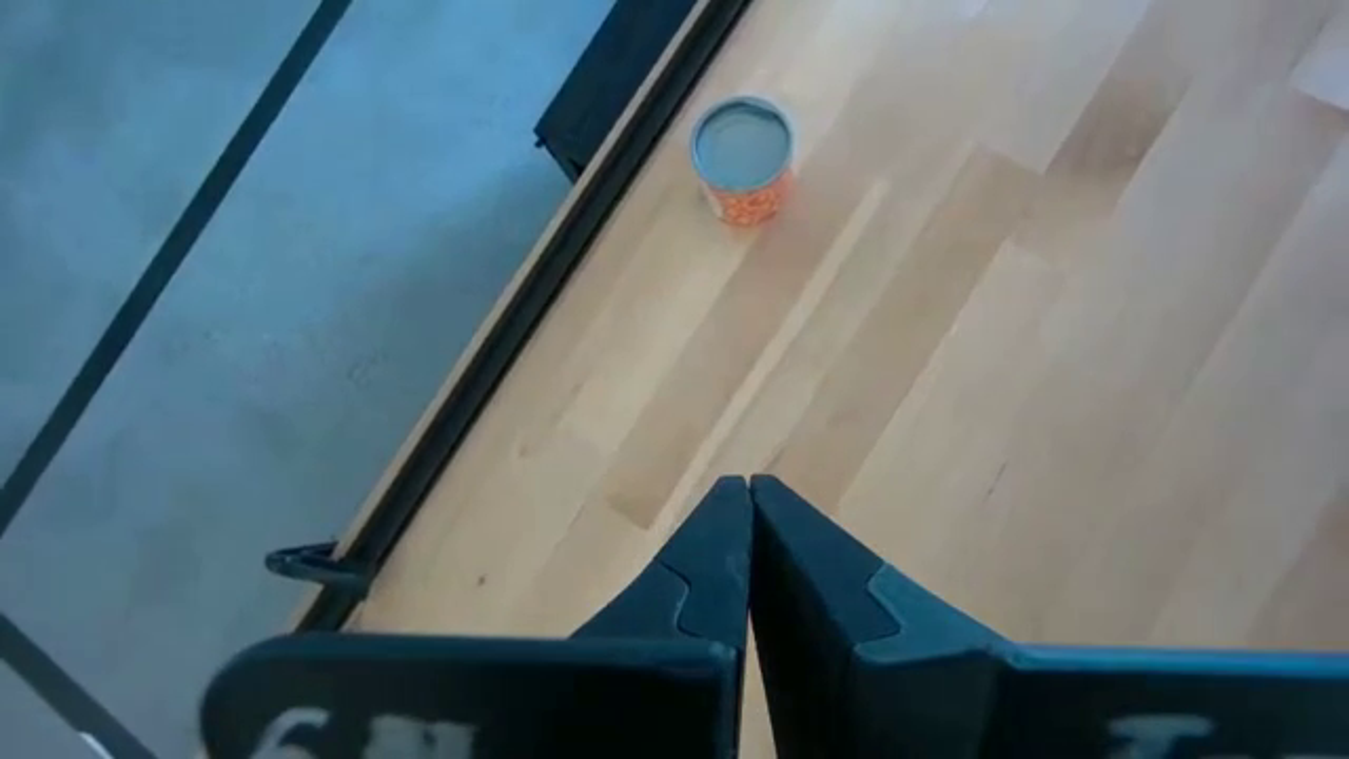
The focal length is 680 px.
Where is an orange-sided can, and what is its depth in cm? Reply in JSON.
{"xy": [743, 129], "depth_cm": 43.2}
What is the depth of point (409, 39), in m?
1.562
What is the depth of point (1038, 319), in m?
0.437
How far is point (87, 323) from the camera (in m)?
1.589
